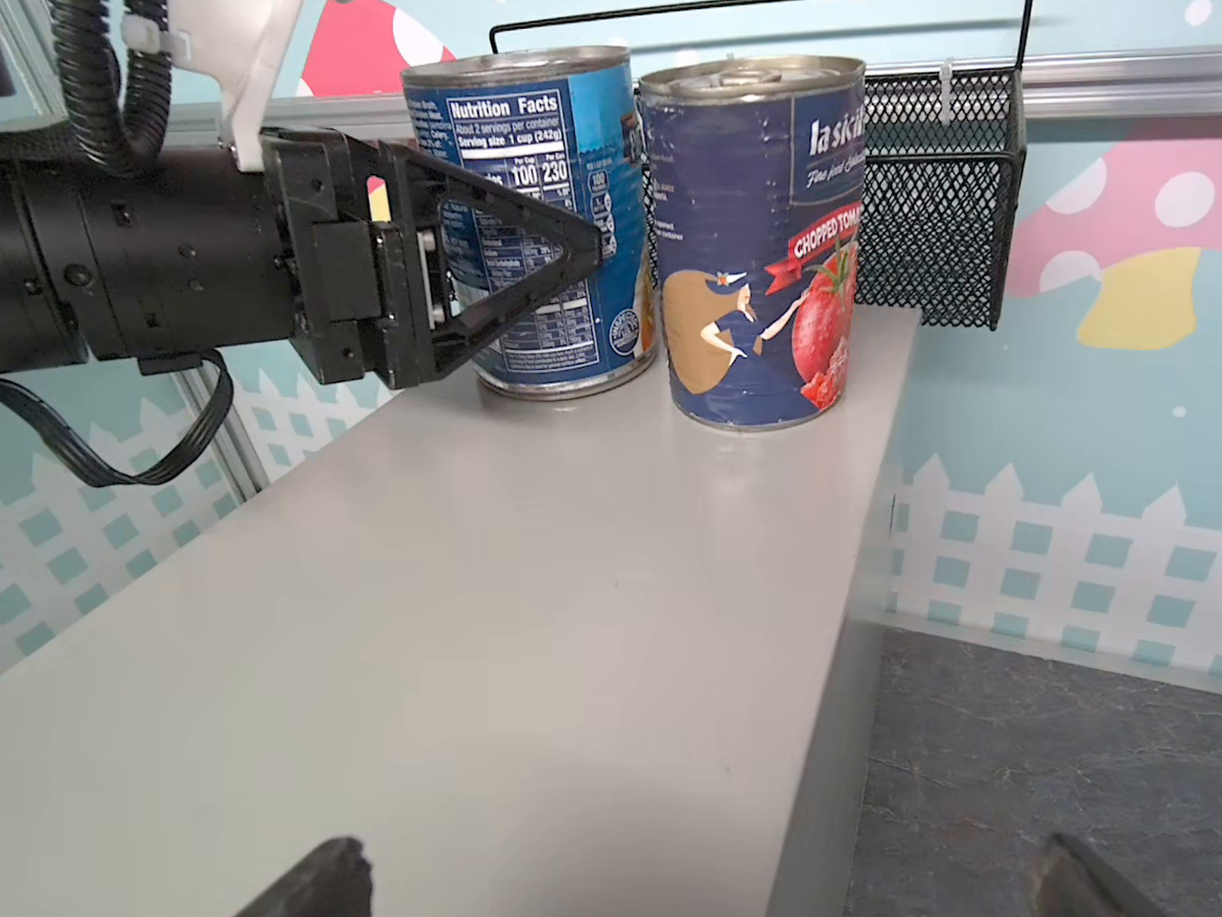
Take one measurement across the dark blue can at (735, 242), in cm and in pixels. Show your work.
Physical size ≈ 7.1 cm
Edge pixels: (653, 243), (856, 241)
Apparent size = sqrt((856 - 653)^2 + (243 - 241)^2) = 203 px
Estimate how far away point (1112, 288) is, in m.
0.484
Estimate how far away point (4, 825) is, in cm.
14.8
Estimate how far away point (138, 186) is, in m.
0.190
